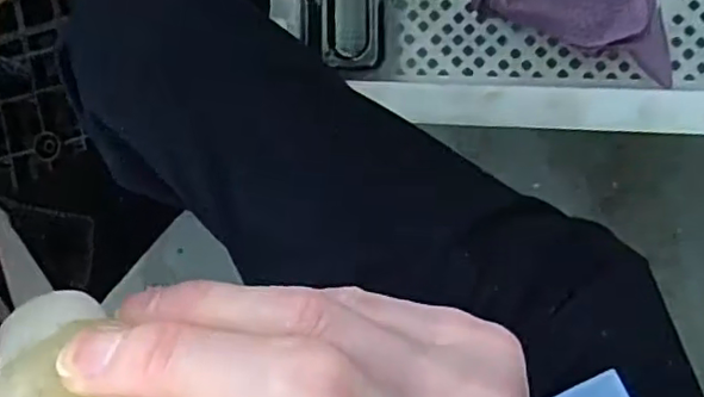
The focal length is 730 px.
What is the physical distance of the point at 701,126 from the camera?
431 millimetres

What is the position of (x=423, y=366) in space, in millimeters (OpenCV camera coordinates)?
(17, 39, 176)

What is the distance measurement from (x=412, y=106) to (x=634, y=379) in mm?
195

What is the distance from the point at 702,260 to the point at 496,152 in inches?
11.22

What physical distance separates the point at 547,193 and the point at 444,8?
1.713ft

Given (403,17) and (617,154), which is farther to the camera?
(617,154)

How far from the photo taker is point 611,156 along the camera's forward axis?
941 millimetres

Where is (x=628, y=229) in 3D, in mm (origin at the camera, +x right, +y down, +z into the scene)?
(348, 38, 951)

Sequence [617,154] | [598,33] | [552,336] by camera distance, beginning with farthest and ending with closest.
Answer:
1. [617,154]
2. [598,33]
3. [552,336]

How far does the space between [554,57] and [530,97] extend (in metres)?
0.046

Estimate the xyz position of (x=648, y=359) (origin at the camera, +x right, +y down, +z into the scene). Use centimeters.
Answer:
(15.6, 8.4, 40.2)

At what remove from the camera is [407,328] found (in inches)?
7.48

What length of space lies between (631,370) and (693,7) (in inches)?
9.01

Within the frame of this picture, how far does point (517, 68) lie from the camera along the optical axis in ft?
1.573

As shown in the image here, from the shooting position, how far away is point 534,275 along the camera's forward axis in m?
0.388

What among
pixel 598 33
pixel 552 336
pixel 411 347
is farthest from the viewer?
pixel 598 33

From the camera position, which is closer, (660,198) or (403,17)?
(403,17)

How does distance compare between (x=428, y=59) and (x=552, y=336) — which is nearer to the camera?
(x=552, y=336)

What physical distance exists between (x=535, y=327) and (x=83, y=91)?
0.263 metres

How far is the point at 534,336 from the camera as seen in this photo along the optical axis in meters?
0.376

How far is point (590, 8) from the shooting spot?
1.464ft

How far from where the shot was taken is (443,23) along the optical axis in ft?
1.578

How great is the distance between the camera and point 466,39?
1.578ft
